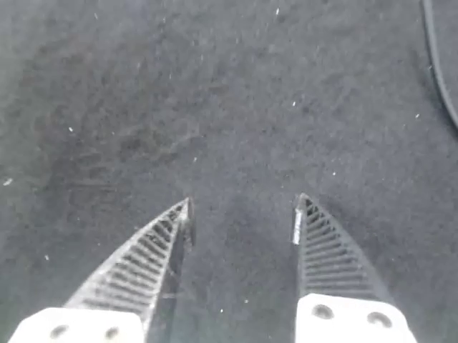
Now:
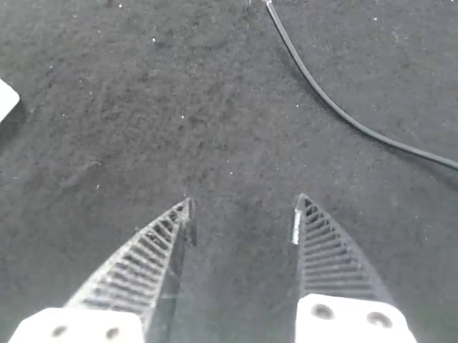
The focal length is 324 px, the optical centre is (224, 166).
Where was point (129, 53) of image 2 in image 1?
[248, 22]
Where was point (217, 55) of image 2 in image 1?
[343, 43]
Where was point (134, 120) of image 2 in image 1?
[242, 97]
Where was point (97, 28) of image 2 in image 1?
out of view
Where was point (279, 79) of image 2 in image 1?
[404, 84]
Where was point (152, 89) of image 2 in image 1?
[266, 67]
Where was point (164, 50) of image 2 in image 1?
[287, 26]
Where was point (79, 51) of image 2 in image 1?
[196, 10]
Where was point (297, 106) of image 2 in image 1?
[418, 117]
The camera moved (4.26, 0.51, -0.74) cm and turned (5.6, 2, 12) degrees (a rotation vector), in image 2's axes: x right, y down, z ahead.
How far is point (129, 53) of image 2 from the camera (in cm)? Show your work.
Match in image 1: (248, 22)
Lens distortion: small
Corrected for the turn = (248, 22) rotated by (-5.6, -2, -12) degrees = (210, 58)
Parallax in x = 210 - 129 = 81 px
Pixels from centre = 210 - 224 = -14 px
Depth = (focal length * move right - pixels from centre * move ahead) / parallax = (324 * 4.26 - (-14) * (-0.74)) / 81 = (1380.24 - 10.36) / 81 = 1369.88 / 81 = 16.9 cm
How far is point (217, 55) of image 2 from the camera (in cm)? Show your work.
Match in image 1: (343, 43)
Lens distortion: small
Corrected for the turn = (343, 43) rotated by (-5.6, -2, -12) degrees = (303, 59)
Parallax in x = 303 - 217 = 86 px
Pixels from centre = 303 - 224 = 79 px
Depth = (focal length * move right - pixels from centre * move ahead) / parallax = (324 * 4.26 - 79 * (-0.74)) / 86 = (1380.24 - (-58.46)) / 86 = 1438.7 / 86 = 16.7 cm
